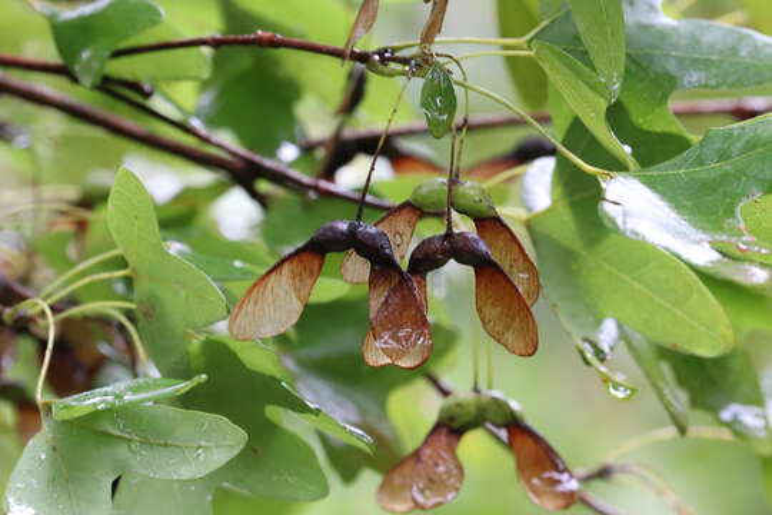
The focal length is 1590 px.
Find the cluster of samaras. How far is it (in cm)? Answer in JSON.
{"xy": [402, 285], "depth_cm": 23.3}
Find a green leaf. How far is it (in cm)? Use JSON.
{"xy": [614, 265], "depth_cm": 27.7}
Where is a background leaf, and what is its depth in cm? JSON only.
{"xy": [160, 279], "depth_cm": 26.3}
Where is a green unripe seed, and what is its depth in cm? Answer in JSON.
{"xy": [473, 200], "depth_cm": 24.5}
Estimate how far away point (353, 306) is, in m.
0.337
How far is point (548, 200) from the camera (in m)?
0.286
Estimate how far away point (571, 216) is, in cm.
28.3
